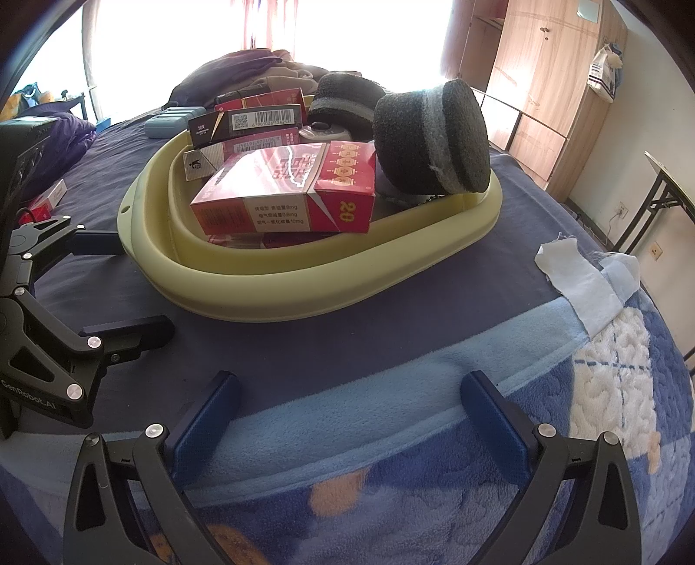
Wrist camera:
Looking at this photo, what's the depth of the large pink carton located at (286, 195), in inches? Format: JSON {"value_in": 4.1}
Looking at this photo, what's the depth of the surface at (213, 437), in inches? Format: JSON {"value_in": 3.3}
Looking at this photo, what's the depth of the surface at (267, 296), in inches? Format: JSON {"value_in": 3.4}
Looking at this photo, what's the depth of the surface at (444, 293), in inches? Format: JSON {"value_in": 5.8}
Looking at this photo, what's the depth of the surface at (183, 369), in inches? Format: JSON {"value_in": 4.5}
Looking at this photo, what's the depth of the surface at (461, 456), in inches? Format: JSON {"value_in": 3.8}
